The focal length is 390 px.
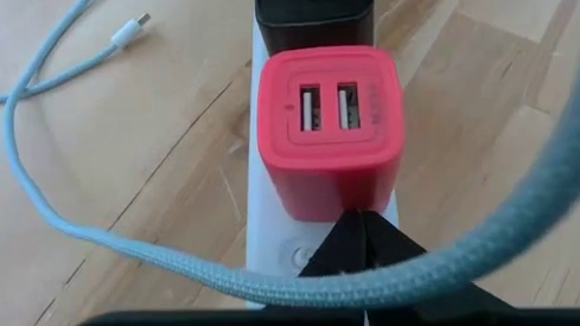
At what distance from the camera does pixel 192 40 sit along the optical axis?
0.21 metres

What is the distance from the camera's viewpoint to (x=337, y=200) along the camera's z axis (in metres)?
0.10

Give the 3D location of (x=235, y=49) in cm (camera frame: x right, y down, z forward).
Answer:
(-2.7, -5.8, 19.9)

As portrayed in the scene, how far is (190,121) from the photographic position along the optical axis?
0.611ft

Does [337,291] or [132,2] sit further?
[132,2]

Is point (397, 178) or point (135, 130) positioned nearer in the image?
point (397, 178)

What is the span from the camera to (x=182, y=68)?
0.20 metres

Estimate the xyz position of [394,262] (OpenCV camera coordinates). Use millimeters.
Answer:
(20, 19, 72)

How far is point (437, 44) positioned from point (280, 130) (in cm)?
12.9

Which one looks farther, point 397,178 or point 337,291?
point 397,178

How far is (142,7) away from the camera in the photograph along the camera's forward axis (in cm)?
22.3

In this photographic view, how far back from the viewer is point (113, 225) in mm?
172

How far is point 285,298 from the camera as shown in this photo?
0.203 feet

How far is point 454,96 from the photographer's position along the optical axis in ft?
0.55

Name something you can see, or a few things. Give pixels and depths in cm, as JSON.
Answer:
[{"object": "red USB charger", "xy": [325, 128], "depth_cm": 8.3}]

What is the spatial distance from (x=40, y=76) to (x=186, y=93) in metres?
0.09

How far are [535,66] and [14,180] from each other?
24.7 cm

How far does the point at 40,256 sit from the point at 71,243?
0.01m
